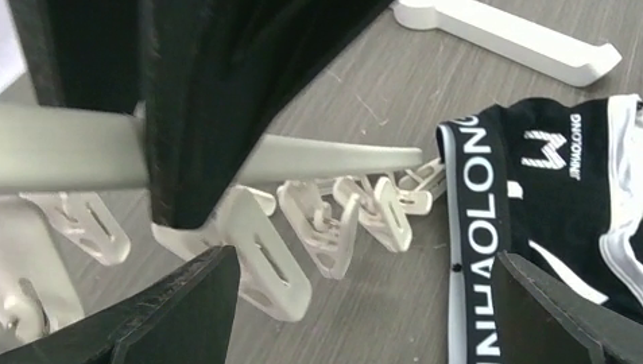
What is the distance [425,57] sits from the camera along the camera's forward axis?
0.49 m

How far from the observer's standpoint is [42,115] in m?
0.09

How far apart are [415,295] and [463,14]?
26.2 cm

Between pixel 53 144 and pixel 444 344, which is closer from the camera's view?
pixel 53 144

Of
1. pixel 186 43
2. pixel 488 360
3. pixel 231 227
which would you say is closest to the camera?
pixel 186 43

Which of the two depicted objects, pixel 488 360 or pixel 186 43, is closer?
pixel 186 43

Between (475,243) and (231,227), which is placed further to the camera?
(475,243)

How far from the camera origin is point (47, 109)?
0.09 metres

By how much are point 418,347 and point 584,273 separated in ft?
0.34

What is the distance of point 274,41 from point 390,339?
0.26 meters

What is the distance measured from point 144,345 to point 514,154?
0.34m

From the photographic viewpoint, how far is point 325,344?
338 mm

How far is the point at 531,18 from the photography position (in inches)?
19.66

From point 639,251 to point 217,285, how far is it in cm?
28.6

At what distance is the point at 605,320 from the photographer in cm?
9.1

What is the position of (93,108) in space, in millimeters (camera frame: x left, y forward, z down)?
(44, 117, -14)

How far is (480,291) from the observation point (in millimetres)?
289

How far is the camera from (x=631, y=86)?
1.381 feet

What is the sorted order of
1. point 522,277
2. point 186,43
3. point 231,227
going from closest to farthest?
point 186,43, point 522,277, point 231,227

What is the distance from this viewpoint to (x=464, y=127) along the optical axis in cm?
34.0

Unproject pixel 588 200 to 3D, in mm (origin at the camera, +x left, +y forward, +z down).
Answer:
(-170, 357, 12)

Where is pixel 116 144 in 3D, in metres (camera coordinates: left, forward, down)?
(0.033, 0.099, -0.006)

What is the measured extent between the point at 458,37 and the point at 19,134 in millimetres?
459
